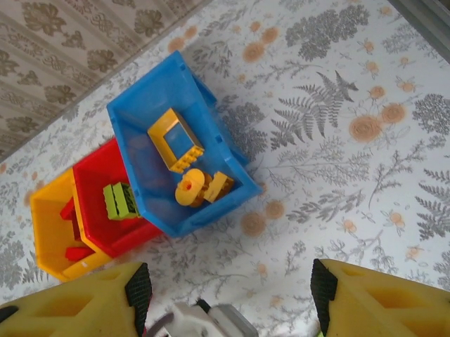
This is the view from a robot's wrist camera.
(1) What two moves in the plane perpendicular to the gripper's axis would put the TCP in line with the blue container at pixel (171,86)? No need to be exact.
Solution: 92 mm left, 3 mm up.
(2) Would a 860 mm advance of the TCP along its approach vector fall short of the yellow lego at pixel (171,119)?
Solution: No.
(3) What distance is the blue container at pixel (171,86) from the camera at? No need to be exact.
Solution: 459 mm.
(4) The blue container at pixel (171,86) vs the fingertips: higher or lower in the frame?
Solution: Higher.
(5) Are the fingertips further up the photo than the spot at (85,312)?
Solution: Yes.
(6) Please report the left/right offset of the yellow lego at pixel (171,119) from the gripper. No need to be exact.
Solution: 101 mm left.
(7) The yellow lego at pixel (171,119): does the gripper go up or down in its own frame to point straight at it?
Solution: Down.
